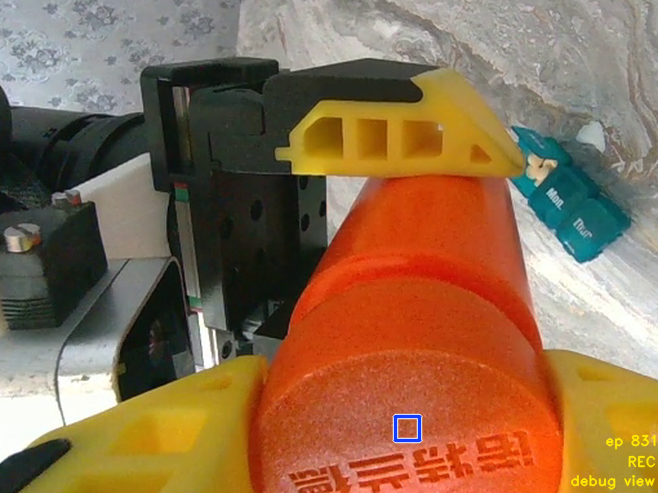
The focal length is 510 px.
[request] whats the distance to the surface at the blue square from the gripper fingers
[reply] Approx. 2.1 centimetres.
